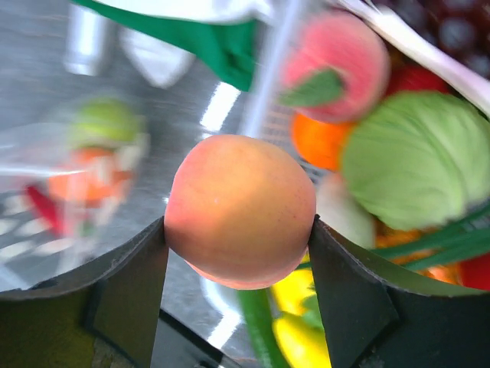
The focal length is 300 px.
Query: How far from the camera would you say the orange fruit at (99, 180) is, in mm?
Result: 313 mm
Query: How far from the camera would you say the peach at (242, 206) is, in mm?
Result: 122 mm
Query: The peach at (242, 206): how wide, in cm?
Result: 7 cm
